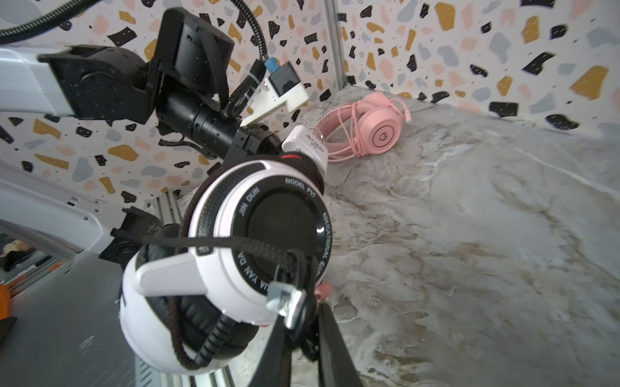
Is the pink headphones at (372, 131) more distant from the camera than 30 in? no
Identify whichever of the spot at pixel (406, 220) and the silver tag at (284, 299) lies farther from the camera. the spot at pixel (406, 220)
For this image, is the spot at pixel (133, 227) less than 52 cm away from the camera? yes
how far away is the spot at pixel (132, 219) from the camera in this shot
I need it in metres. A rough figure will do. 0.36 m
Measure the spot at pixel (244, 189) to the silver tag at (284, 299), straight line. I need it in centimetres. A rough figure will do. 6 cm
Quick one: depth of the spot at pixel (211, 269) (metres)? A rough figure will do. 0.11 m
